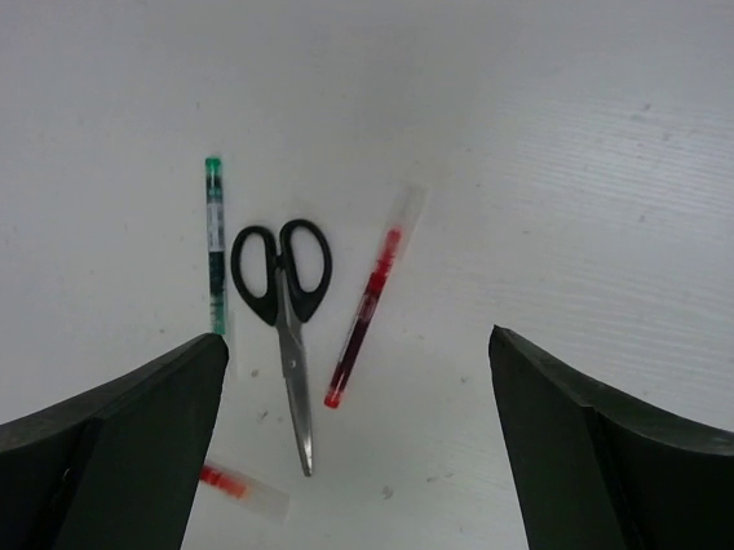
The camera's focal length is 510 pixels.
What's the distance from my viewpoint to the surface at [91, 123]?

about 34.5 cm

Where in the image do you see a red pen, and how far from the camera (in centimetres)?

[366, 313], 30.3 cm

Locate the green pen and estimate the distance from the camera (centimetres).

[215, 248], 31.9 cm

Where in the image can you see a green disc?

not in the image

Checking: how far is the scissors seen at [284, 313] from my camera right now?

about 31.3 cm

